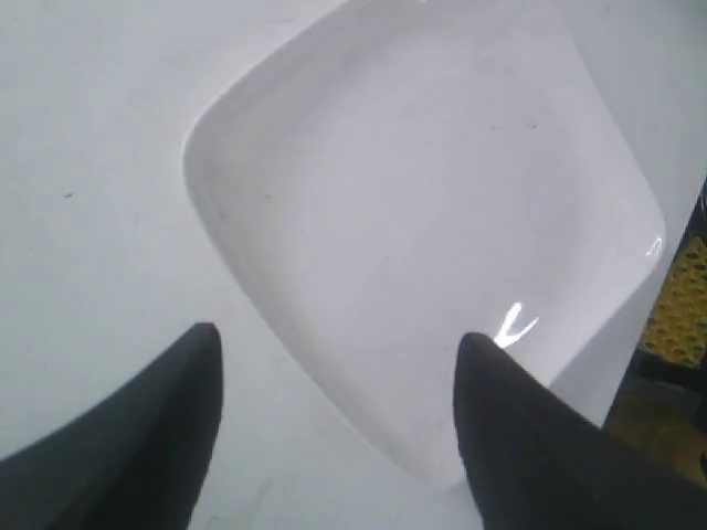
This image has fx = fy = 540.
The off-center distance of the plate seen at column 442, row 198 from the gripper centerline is 2 inches right.
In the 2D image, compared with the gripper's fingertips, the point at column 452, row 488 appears lower.
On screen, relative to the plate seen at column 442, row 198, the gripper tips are lower.
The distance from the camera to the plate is 12 inches.
